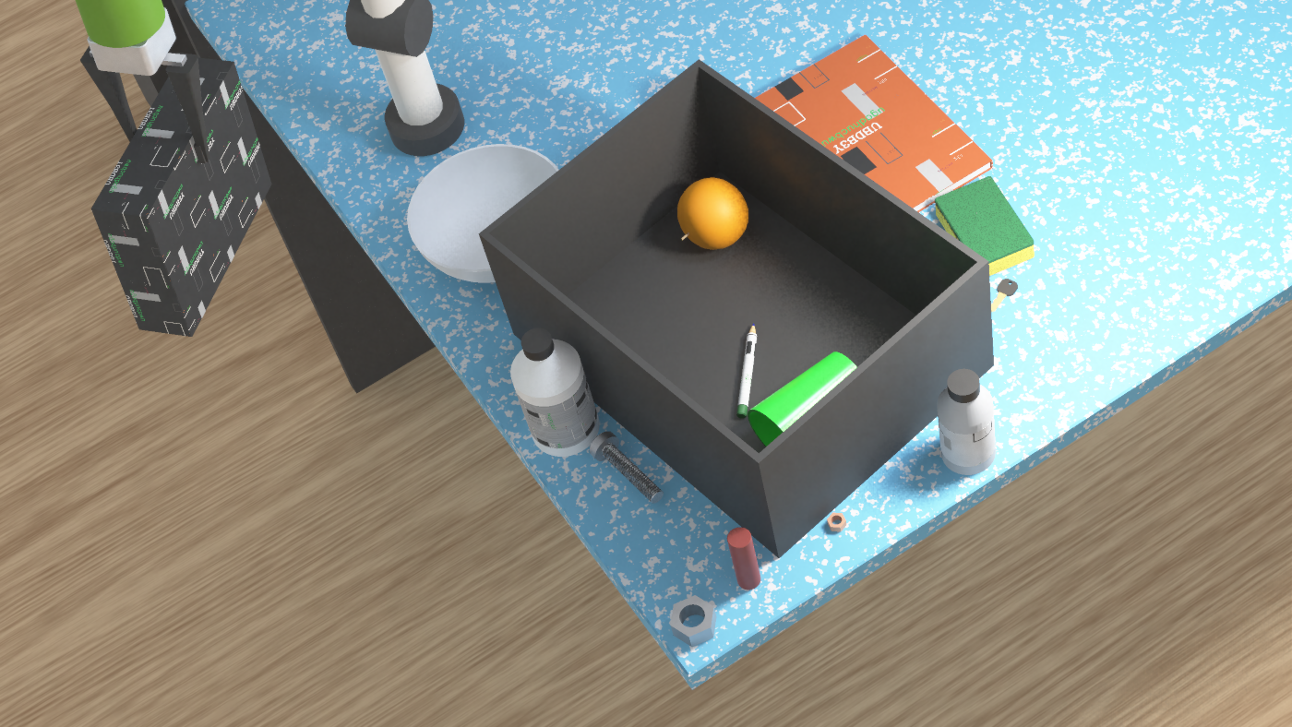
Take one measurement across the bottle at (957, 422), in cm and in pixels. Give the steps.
Physical size ≈ 5.1 cm
Edge pixels: (939, 424), (993, 419)
Size in the image = √((993 − 939)² + (424 − 419)²) = 54 px
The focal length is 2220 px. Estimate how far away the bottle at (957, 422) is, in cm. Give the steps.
Depth = focal length × physical size / size in the image = 2220 × 5.1 / 54 = 209.7 cm
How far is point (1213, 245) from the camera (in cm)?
224.6
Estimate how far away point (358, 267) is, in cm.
317.9
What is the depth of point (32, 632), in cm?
320.7
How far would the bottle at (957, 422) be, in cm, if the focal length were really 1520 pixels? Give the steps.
Depth = focal length × physical size / size in the image = 1520 × 5.1 / 54 = 143.6 cm
